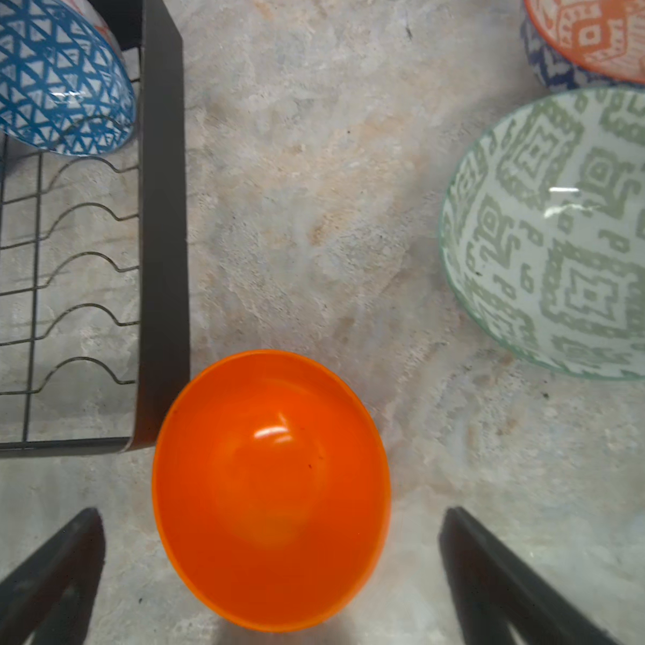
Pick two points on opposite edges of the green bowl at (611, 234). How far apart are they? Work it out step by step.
Actual span ≈ 11.7 cm
Opposite edges: (613, 90), (613, 379)
Apparent span = 379 − 90 = 289 px
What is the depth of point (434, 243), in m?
0.22
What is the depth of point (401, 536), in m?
0.20
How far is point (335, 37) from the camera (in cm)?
26.2
